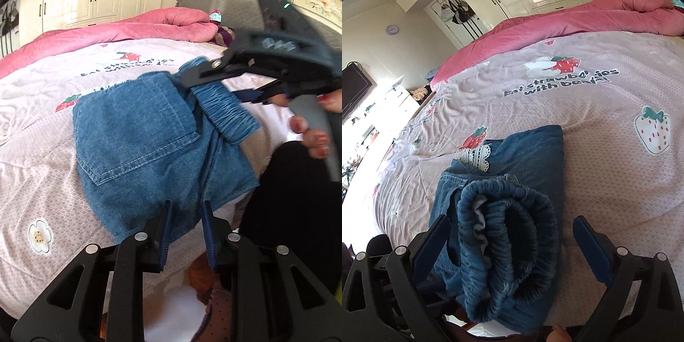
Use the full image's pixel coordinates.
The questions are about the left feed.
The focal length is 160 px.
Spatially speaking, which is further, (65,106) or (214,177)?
(65,106)

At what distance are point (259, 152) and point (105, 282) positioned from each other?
0.745ft

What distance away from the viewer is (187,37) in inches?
28.40

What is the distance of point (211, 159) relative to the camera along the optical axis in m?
0.14

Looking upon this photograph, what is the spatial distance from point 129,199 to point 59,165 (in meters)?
0.10

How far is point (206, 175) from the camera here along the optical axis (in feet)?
0.44

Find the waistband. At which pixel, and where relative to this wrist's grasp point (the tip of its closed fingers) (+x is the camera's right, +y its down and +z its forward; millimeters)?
[225, 112], offset (36, -83, 0)

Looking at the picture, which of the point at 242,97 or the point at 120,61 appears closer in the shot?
the point at 242,97

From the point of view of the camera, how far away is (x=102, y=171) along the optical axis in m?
0.12

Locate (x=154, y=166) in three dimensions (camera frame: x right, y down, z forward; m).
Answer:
(-0.013, -0.003, 0.126)

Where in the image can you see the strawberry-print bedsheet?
(28, 157)

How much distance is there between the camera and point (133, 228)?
0.11 metres

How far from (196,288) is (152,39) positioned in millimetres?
967

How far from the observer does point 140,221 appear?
116 millimetres

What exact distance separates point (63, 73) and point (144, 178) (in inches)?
17.13

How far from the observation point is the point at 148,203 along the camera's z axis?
0.12 metres

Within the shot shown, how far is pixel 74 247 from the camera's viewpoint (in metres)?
0.11

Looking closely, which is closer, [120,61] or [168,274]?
[168,274]

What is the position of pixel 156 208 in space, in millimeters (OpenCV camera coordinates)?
(-12, 28, 122)
